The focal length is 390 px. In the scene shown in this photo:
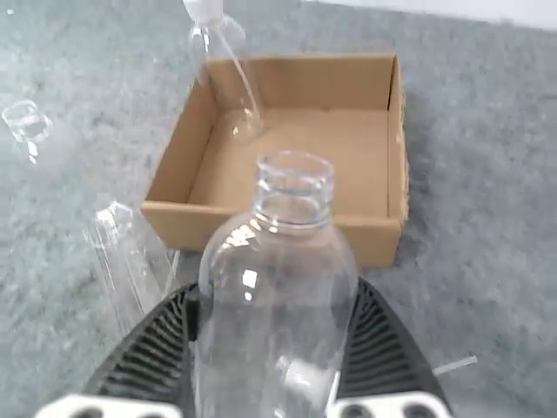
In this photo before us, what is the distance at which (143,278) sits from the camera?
268mm

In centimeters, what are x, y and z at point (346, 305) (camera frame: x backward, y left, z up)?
(-11.3, -1.7, -2.7)

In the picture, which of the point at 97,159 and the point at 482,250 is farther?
the point at 97,159

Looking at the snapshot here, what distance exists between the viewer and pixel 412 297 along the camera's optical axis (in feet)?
0.77

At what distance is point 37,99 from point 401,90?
0.34 m

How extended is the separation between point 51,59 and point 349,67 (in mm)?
326

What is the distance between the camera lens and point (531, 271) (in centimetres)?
23.3

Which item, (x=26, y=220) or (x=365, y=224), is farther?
(x=26, y=220)

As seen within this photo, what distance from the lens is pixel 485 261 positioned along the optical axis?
0.24 metres

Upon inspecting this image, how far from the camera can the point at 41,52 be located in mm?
434

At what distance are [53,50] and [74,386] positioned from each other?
0.37 m

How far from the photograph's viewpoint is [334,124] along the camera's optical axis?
1.087ft

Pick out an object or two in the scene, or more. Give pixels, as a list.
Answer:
- clear uncapped bottle [278, 245]

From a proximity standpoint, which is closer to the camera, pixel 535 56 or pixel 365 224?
pixel 365 224

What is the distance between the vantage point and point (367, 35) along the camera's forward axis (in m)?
0.39

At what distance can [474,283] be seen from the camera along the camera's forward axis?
0.23 meters

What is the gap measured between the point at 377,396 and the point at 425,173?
0.22 meters

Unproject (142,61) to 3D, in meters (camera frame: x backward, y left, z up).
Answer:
(-0.394, 0.144, 0.148)
